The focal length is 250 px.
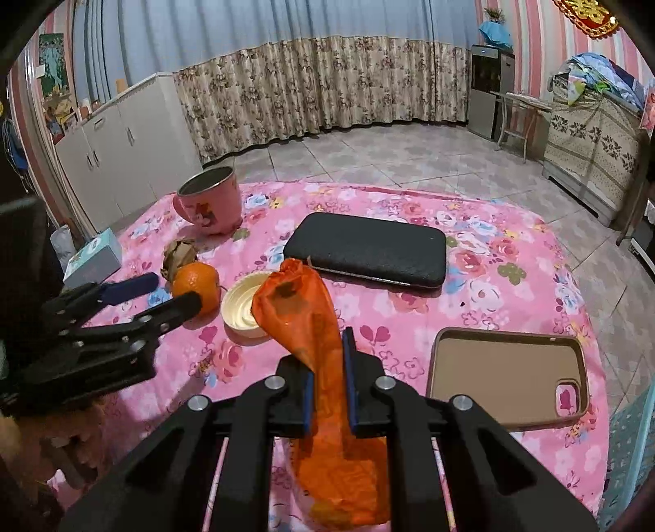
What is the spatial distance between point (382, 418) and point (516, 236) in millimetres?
282

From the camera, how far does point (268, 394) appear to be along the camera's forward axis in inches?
2.81

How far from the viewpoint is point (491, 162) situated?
4.926 feet

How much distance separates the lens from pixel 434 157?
1.562 metres

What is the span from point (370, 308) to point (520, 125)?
8.592 ft

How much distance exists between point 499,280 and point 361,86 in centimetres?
237.0

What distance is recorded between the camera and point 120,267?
0.292 m

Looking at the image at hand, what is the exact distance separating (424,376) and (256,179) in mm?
1639

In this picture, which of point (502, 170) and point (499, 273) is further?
point (502, 170)

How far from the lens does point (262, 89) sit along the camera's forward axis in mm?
1674

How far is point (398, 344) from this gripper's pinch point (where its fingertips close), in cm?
7.3

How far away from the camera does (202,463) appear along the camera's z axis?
0.154 ft

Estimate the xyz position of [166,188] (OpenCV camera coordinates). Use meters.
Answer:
(-1.135, -0.565, 1.437)

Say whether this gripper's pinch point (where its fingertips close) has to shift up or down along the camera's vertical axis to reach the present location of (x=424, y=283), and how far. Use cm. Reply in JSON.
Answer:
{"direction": "up", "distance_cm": 2.4}

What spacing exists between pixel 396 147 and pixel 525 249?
1.772 m

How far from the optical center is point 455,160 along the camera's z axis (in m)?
1.519

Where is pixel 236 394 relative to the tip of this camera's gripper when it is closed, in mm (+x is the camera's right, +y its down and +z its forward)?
(-69, 56, 31)

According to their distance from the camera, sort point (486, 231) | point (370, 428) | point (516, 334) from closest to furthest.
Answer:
point (370, 428), point (516, 334), point (486, 231)

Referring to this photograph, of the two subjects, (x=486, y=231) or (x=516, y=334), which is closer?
(x=516, y=334)

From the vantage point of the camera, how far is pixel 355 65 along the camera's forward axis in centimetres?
170.3

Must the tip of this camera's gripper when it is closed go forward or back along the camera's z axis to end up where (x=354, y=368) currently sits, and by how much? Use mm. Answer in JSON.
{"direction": "back", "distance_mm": 41}

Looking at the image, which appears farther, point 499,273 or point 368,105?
point 368,105

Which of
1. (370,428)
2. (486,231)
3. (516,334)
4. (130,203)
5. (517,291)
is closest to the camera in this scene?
(370,428)

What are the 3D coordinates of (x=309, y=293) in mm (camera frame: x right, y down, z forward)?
(-8, 11, 111)

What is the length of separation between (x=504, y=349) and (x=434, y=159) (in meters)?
1.717

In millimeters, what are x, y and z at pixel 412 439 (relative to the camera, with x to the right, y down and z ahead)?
(21, 44, 51)

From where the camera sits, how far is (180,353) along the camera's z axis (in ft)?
0.612
